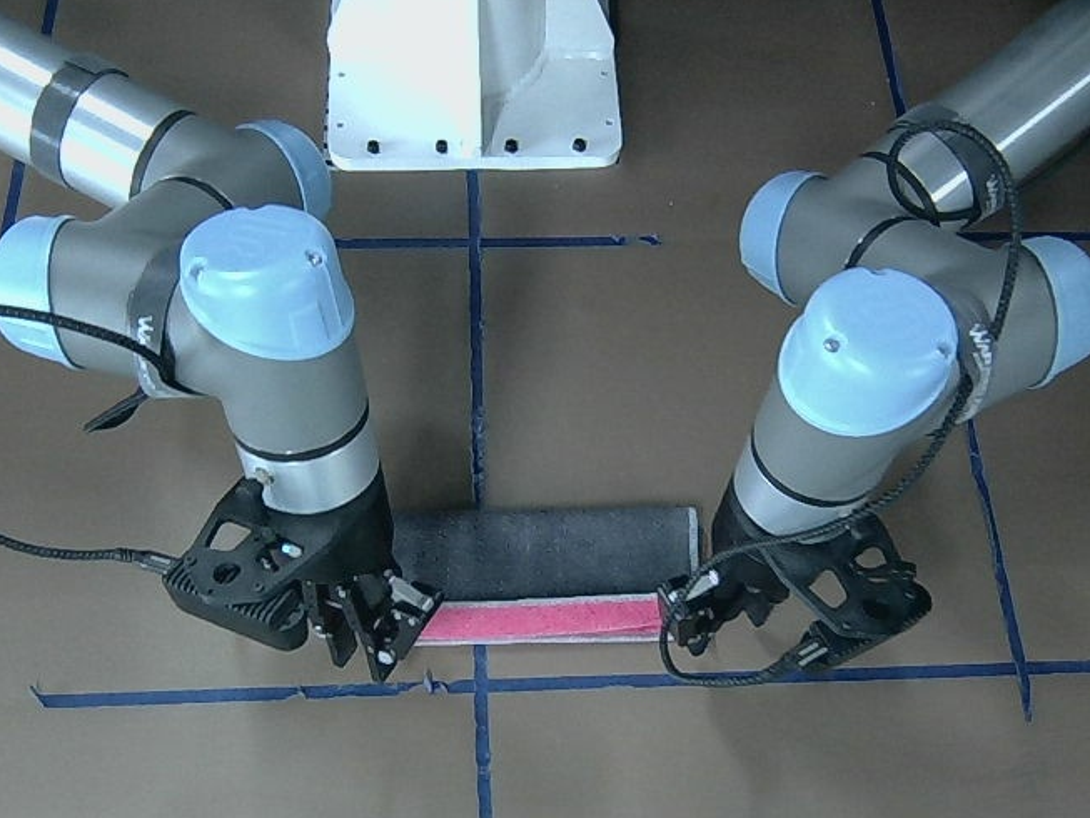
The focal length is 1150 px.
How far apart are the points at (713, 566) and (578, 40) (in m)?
0.590
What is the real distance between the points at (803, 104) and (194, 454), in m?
0.644
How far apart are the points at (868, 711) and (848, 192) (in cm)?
36.9
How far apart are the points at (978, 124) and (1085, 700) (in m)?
0.421
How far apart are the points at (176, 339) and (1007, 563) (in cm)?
63.5
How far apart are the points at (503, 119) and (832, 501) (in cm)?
58.0
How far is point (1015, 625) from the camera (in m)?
0.876
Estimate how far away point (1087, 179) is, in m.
1.061
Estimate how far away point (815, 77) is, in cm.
109.4
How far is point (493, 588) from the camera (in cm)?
85.4
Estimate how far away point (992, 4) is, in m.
1.143
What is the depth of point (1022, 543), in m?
0.898
